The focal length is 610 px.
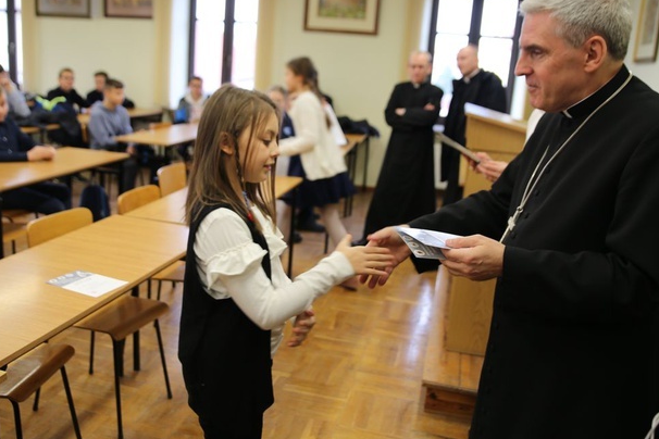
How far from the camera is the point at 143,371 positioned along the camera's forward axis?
3.03m

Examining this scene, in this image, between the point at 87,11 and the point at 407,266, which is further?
the point at 87,11

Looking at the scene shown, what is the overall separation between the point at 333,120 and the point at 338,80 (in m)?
3.26

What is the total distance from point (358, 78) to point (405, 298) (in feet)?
14.0

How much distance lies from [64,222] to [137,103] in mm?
6261

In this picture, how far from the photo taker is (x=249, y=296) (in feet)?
4.76

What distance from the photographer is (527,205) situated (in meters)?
1.43

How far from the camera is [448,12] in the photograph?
7.99 meters

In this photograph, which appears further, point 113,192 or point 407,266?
point 113,192

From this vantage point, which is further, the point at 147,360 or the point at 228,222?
the point at 147,360

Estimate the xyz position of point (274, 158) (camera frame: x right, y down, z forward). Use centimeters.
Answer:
(-15, -17, 164)

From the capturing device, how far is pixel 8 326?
175 cm

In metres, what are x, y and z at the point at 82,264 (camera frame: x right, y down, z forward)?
(-0.97, 0.18, 2.35)

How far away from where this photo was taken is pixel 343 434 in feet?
8.65

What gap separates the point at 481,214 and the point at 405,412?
1479 mm

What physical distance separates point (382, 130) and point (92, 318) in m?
5.92

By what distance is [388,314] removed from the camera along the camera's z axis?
3.99m

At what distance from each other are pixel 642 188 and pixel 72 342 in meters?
2.99

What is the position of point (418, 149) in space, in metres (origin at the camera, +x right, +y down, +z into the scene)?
(0.71, -0.56, 4.87)

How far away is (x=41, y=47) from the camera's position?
865cm

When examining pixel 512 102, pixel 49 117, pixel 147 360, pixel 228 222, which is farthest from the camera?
pixel 512 102

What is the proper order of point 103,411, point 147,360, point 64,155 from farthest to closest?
point 64,155, point 147,360, point 103,411

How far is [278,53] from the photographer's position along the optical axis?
26.0 ft
